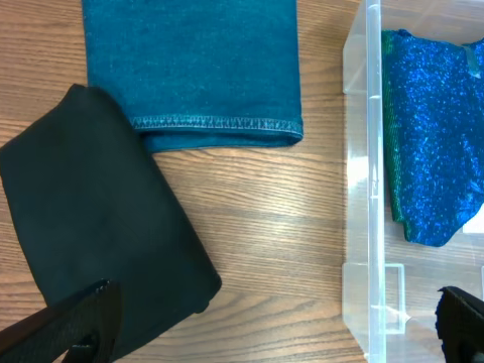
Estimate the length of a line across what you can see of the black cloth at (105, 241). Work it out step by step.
Actual size ≈ 22.5 cm
Opposite edges: (36, 121), (159, 334)
Size in pixels = √((159 - 36)² + (334 - 121)²) = 246 px
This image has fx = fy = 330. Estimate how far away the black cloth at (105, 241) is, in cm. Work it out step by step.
Distance from the camera = focal length × actual size / size in pixels = 330 × 22.5 / 246 = 30.2 cm
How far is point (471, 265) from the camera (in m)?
0.385
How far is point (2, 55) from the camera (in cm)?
36.3
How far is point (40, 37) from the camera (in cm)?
37.0
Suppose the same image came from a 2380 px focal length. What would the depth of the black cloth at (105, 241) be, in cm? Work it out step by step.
Distance from the camera = focal length × actual size / size in pixels = 2380 × 22.5 / 246 = 217.7 cm
